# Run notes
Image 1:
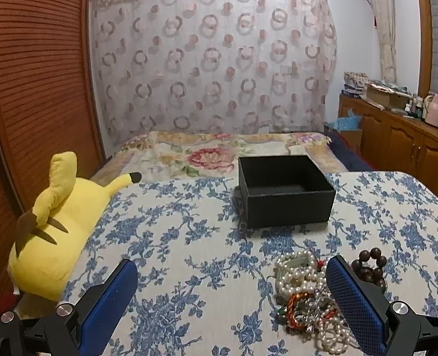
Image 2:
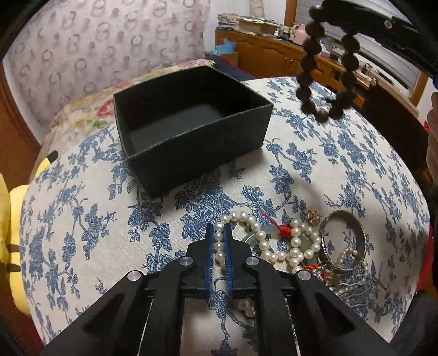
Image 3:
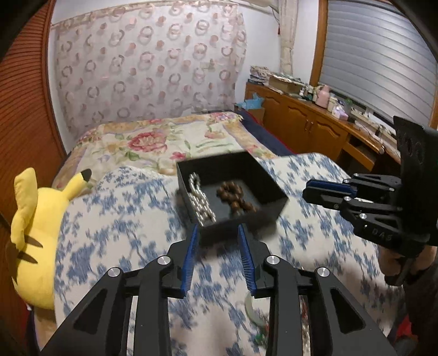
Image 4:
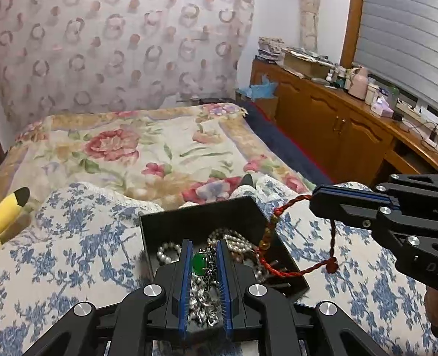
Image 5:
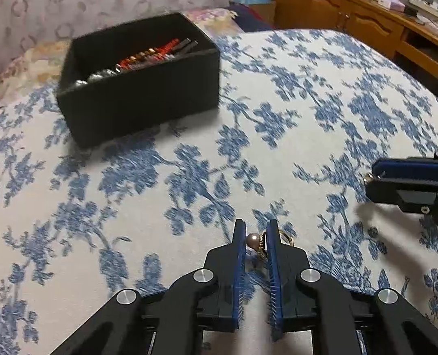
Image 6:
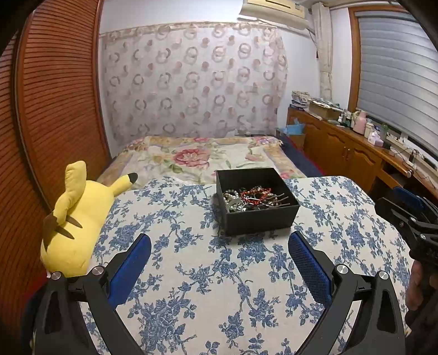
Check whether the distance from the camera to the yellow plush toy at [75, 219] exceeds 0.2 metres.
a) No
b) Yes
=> b)
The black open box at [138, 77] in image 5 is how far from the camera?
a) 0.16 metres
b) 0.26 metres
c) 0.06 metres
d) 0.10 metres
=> a)
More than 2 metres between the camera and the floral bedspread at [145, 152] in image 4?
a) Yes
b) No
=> b)
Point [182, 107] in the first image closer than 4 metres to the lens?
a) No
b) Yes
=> b)
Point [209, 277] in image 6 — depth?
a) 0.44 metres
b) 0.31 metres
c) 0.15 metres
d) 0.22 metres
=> d)
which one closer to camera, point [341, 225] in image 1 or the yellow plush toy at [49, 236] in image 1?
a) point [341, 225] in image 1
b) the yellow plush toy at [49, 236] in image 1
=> a)
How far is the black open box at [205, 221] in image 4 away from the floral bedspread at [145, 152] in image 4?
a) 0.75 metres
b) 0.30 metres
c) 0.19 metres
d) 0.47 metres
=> a)
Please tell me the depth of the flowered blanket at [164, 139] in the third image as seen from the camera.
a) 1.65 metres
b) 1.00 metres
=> b)
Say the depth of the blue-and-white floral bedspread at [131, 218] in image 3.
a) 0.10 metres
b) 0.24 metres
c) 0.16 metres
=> b)
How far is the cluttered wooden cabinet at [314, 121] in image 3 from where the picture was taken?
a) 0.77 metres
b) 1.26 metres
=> b)
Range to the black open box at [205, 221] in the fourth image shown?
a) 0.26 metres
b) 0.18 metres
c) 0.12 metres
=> a)
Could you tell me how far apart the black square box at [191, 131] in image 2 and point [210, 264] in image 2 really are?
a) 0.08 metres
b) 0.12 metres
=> a)
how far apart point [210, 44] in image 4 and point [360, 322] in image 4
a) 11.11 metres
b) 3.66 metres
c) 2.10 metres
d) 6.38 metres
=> c)
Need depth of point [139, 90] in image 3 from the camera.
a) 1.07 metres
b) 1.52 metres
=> b)
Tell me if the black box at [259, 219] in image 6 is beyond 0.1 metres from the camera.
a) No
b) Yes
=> b)
